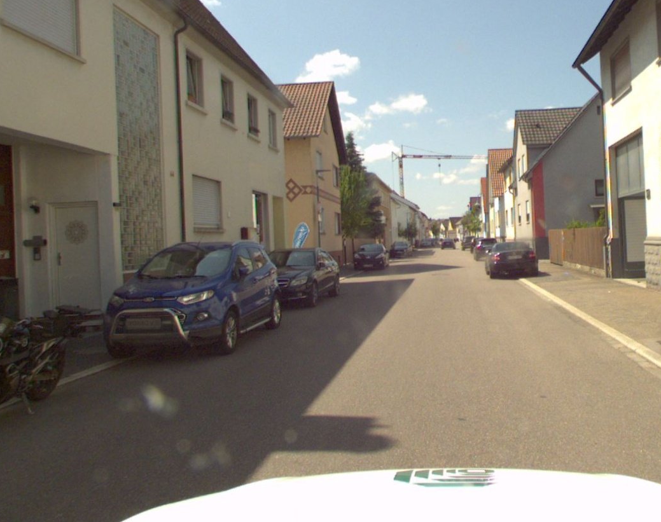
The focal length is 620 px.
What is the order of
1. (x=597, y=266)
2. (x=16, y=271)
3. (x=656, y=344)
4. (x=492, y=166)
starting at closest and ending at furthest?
(x=656, y=344) < (x=16, y=271) < (x=597, y=266) < (x=492, y=166)

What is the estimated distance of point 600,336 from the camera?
8721 mm

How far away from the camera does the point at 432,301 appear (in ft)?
48.9

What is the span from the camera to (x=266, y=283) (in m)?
11.3

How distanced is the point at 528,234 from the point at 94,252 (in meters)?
29.1

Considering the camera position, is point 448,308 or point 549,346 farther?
point 448,308

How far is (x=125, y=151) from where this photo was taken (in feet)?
43.5

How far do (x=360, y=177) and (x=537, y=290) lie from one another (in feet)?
119

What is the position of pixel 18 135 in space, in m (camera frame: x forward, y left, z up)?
(10.14, 4.53, 1.89)

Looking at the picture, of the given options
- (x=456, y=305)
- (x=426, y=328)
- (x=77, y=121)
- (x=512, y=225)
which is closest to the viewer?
(x=426, y=328)

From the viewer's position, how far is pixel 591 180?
108ft

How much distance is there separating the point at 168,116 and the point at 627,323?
11.0 metres

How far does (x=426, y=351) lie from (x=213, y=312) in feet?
9.89

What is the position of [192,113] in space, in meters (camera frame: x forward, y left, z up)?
(16.31, 3.31, 3.70)

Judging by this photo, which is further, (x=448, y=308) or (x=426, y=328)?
(x=448, y=308)

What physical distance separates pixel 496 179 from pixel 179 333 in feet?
165

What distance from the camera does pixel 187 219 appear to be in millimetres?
15860

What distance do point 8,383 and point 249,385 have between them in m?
2.24

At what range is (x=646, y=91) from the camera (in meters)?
13.7

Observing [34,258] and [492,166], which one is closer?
[34,258]

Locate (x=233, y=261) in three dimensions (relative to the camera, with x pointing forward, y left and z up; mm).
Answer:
(10149, 1414, 8)

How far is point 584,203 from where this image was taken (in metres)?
32.9

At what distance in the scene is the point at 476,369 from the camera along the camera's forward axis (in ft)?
23.1
